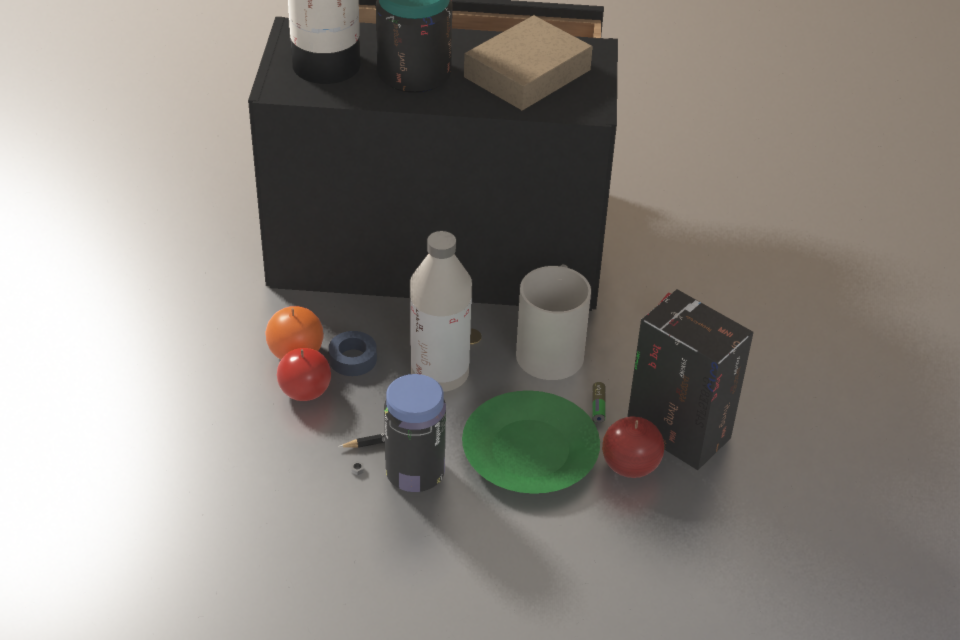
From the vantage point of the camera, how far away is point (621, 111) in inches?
82.20

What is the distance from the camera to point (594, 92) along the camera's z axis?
1.647 meters

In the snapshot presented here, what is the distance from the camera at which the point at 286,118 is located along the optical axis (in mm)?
1626

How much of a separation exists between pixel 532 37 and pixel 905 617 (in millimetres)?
734

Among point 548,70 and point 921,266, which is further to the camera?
point 921,266

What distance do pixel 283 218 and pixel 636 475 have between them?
1.658 ft

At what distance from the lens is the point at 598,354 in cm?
173.3

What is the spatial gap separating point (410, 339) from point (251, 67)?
23.90 inches

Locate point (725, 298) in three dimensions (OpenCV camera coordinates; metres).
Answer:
(0.298, -0.026, 1.810)

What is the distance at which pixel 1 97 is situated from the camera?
6.793 ft

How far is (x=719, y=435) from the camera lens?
1.606 meters

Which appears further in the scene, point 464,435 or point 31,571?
point 464,435

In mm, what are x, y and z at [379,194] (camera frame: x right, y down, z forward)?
(-114, -142, 1689)

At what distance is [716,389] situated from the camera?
1527 mm

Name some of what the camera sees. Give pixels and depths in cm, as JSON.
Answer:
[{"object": "bottle", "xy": [441, 314], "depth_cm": 160.0}]

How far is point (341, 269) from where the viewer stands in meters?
1.771

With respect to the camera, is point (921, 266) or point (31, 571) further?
point (921, 266)

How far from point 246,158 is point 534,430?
1.999 ft
